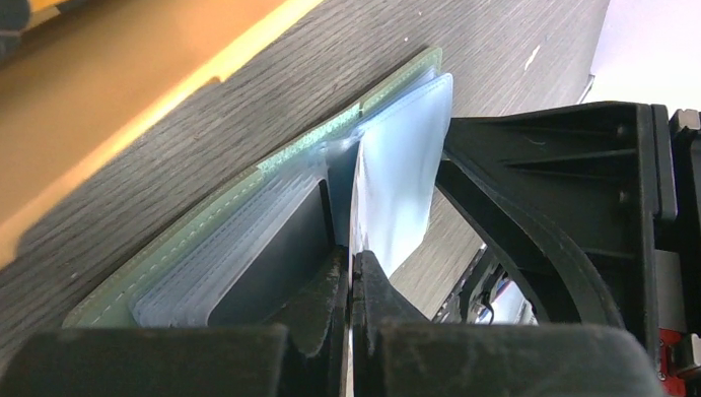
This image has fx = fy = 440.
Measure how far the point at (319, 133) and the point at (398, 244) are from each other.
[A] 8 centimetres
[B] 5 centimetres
[A] 8 centimetres
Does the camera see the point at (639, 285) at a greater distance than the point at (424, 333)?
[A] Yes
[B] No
[A] Yes
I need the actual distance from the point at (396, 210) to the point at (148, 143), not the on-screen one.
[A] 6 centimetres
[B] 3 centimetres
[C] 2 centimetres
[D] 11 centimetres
[D] 11 centimetres
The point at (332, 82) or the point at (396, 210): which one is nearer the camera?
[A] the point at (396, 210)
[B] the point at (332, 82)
[B] the point at (332, 82)
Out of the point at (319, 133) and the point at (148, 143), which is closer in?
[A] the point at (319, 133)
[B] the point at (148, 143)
[B] the point at (148, 143)
